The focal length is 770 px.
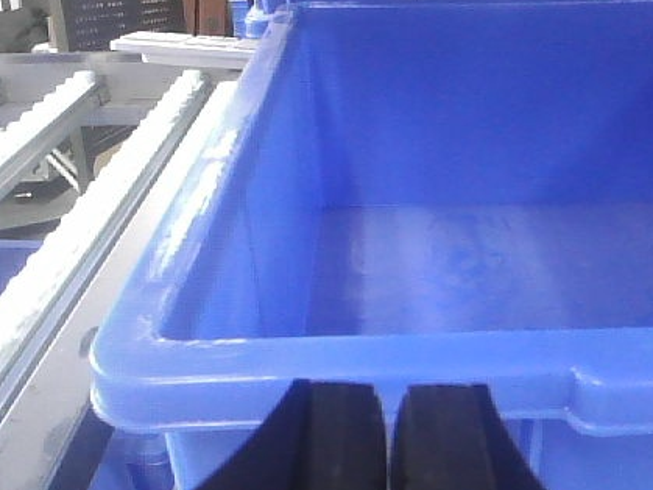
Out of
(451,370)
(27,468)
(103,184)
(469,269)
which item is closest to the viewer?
(451,370)

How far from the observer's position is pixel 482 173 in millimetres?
630

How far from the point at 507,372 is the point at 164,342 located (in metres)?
0.088

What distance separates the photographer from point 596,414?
0.181 meters

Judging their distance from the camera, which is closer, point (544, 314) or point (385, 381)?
point (385, 381)

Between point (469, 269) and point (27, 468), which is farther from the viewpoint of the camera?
point (469, 269)

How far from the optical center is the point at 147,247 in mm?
250

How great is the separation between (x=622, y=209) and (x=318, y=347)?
0.499 metres

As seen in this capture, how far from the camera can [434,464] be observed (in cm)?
9.2

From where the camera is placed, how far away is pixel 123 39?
3.152 feet

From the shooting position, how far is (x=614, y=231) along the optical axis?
596 millimetres

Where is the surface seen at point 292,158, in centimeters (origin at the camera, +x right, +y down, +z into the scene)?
(-2.1, -5.2, 46.9)

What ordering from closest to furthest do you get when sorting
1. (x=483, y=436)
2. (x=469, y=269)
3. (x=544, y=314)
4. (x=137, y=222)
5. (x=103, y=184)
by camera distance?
(x=483, y=436), (x=544, y=314), (x=469, y=269), (x=137, y=222), (x=103, y=184)

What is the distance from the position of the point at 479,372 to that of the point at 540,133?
1.534 ft

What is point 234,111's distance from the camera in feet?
1.178

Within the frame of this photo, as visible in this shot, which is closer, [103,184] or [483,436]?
[483,436]

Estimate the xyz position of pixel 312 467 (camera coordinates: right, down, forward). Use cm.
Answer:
(-0.2, 2.7, 9.3)

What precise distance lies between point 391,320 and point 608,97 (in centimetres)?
26.4

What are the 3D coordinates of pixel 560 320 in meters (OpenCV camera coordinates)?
(0.151, 0.049, 0.493)

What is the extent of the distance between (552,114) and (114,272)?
354 mm

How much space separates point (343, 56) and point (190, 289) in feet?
1.319

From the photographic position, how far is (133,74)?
3.360 feet

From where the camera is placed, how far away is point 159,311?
0.216 m
